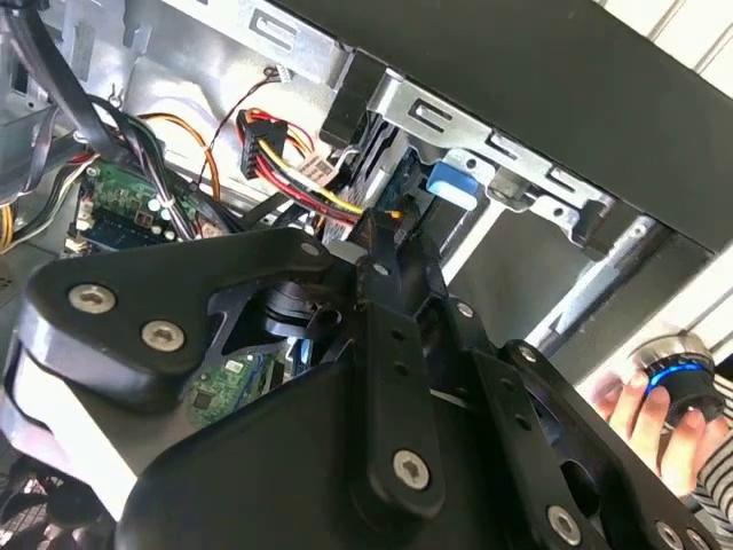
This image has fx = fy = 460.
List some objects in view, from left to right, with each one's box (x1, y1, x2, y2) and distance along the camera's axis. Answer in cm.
- black cable: [3, 8, 124, 162]; 14.9 cm
- black cable: [21, 107, 60, 195]; 21.6 cm
- green circuit board: [93, 162, 196, 226]; 30.1 cm
- green circuit board: [187, 354, 275, 427]; 40.3 cm
- black cable: [196, 66, 279, 187]; 27.5 cm
- multicolored wire bundle: [236, 109, 363, 227]; 16.7 cm
- black cable connector: [237, 113, 287, 180]; 16.5 cm
- black cable: [239, 192, 289, 230]; 27.6 cm
- blue plastic latch: [426, 163, 479, 211]; 14.4 cm

